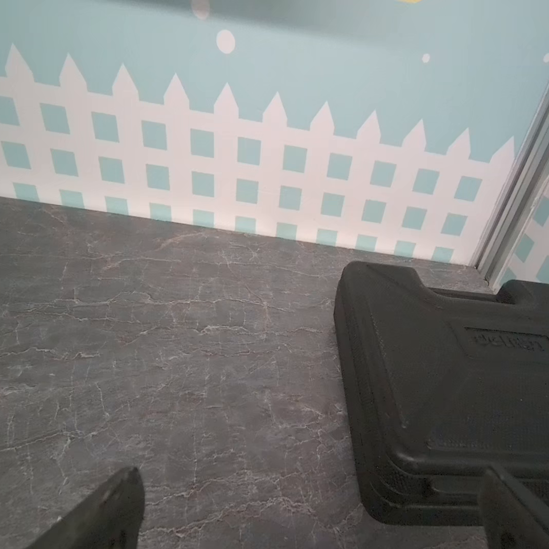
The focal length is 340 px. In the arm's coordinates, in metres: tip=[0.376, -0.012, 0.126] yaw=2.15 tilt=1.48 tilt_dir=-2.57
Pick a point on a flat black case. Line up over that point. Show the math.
Flat black case: at (521, 393)
Where the gripper would land: below the image
Gap right in the image ≈ 0.136 m
Gap up in the image ≈ 0.100 m
Image right, in the arm's axes = (cos(yaw), sin(yaw)) = (cos(2.15), sin(2.15)) = (-0.547, 0.837)
Image up, in the arm's axes = (-sin(yaw), cos(yaw)) = (-0.837, -0.547)
Move = gap right × image right + gap up × image up = 0.136 × (-0.547, 0.837) + 0.100 × (-0.837, -0.547) = (-0.158, 0.059) m
Goal = tip + move = (0.376, -0.012) + (-0.158, 0.059) = (0.218, 0.047) m
Length of the move = √((-0.158)² + 0.059²) = 0.169 m
Already lined up (within 0.02 m)? 0.169 ≥ 0.02, so no
